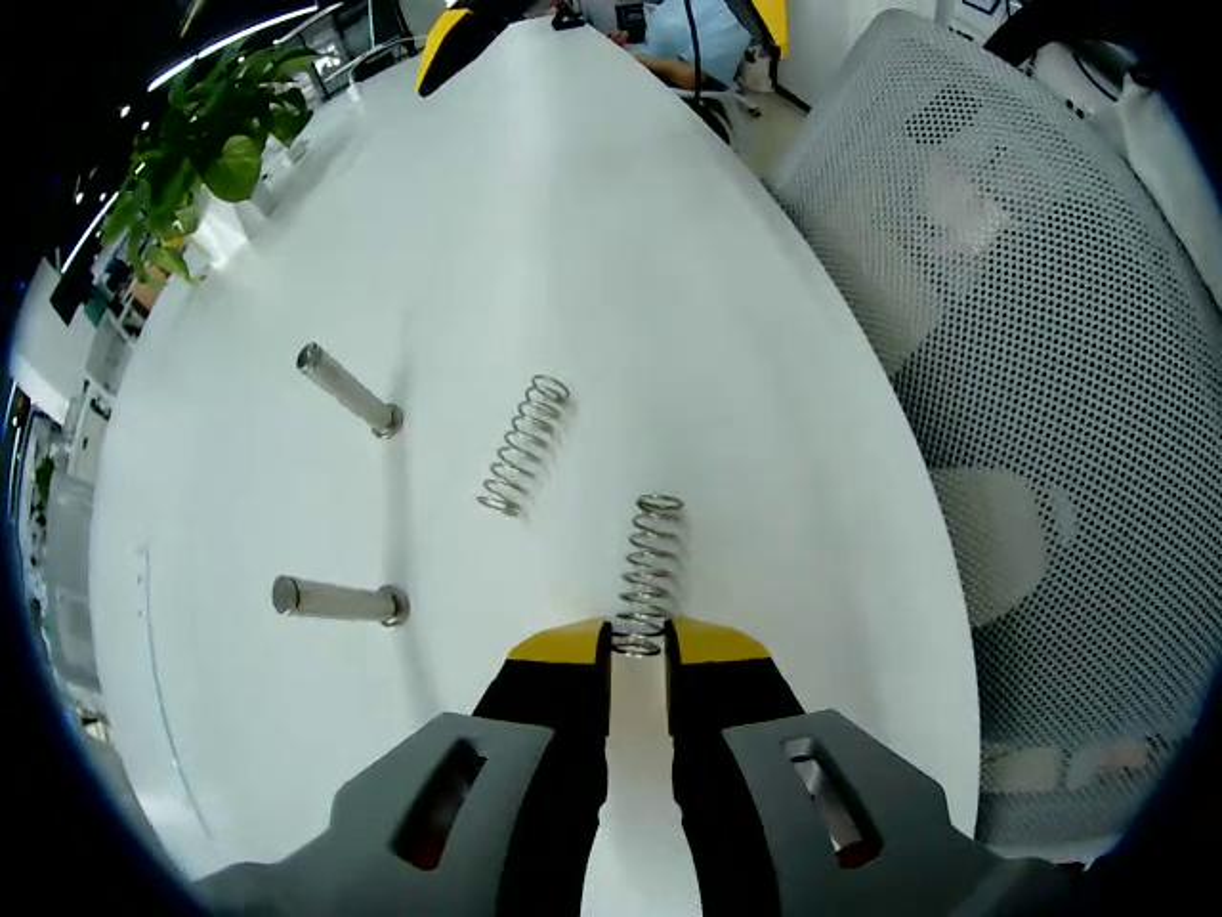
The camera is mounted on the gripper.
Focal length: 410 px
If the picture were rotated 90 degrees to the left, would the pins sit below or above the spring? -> Below.
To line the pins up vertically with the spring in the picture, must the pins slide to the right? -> Yes.
